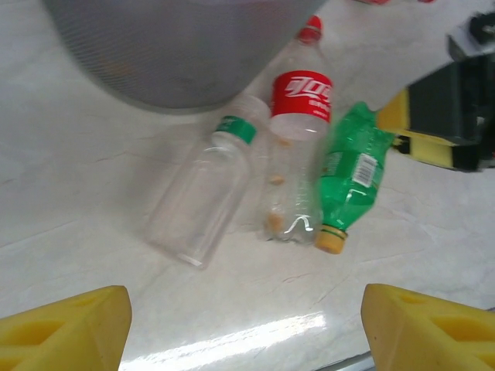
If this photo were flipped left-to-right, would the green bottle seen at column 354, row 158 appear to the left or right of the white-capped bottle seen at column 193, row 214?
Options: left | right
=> left
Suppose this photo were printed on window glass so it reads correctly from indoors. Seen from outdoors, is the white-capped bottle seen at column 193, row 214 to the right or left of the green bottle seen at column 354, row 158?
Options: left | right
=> right
